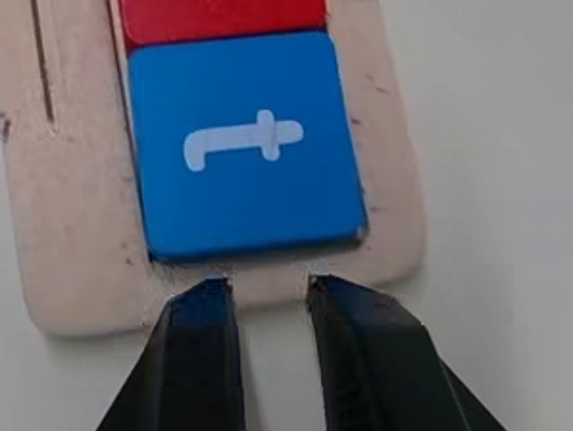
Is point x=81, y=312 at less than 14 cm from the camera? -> yep
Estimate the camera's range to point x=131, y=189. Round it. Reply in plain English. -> Point x=131, y=189 sits about 11 cm away.
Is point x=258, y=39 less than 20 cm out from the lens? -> yep
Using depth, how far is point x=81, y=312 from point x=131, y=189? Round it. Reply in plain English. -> Somewhere around 2 cm.
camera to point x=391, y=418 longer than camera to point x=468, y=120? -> nope
